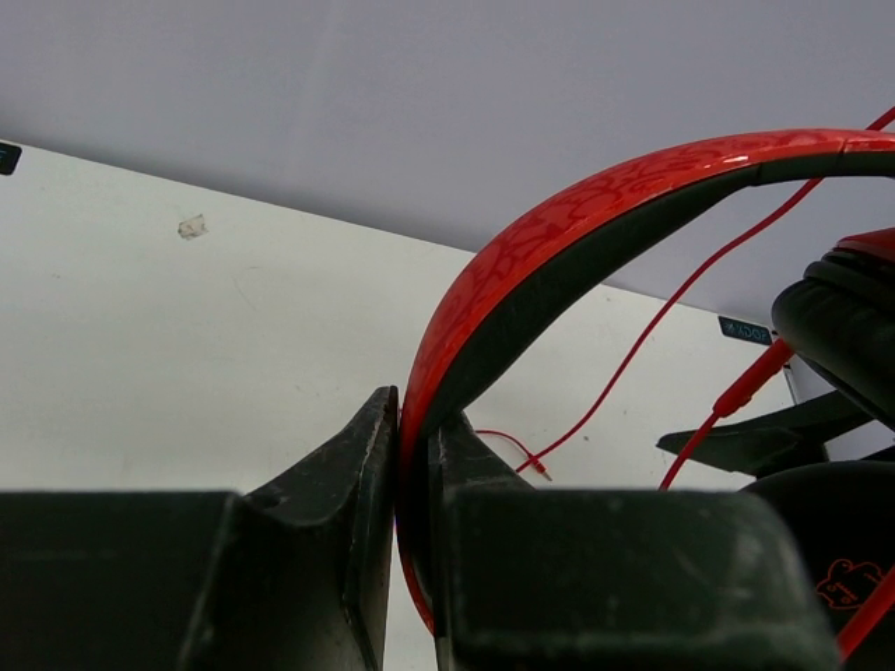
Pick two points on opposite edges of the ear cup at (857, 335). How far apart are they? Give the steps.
Real size ≈ 1.9 cm
Edge pixels: (825, 376), (880, 309)
Size in pixels = √((880 − 825)² + (376 − 309)²) = 87 px
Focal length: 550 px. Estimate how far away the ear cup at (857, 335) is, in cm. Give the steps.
Depth = focal length × real size / size in pixels = 550 × 1.9 / 87 = 12.0 cm
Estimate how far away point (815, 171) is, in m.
0.098
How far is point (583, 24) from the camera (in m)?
0.413
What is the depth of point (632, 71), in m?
0.450
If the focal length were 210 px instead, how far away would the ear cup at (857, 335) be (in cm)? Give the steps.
Depth = focal length × real size / size in pixels = 210 × 1.9 / 87 = 4.6 cm
